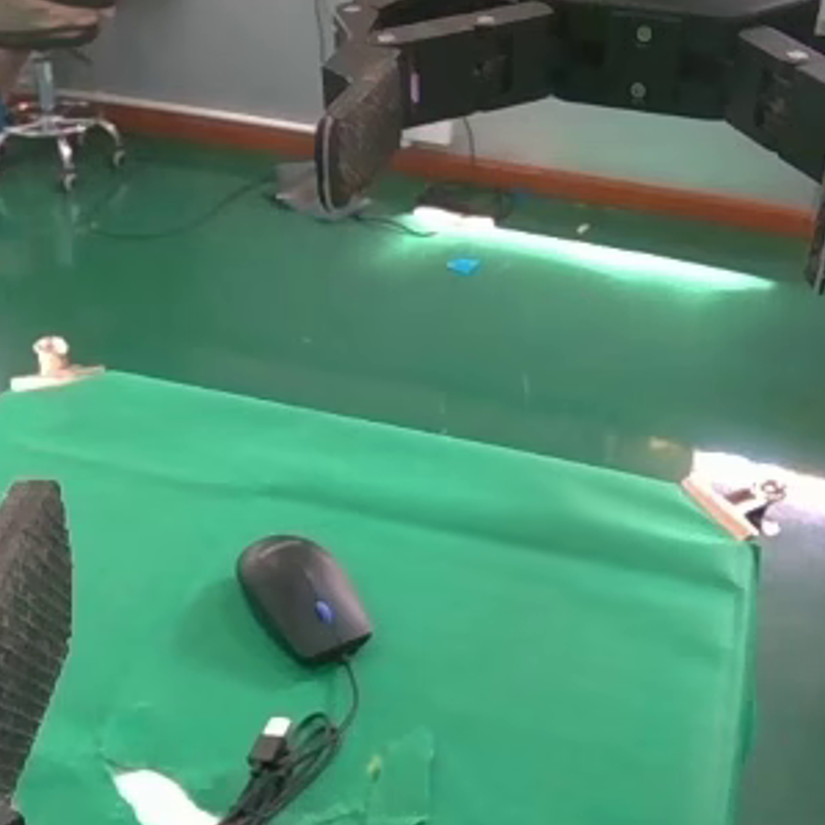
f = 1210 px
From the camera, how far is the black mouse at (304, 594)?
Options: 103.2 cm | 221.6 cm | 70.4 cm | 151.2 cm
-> 70.4 cm
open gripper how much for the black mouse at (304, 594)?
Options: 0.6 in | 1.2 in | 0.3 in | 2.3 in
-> 2.3 in
